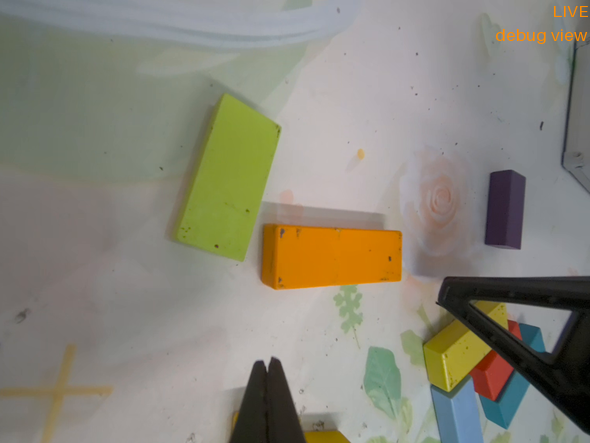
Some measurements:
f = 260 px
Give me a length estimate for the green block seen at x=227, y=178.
6.1 centimetres
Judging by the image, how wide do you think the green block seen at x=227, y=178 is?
3.0 centimetres
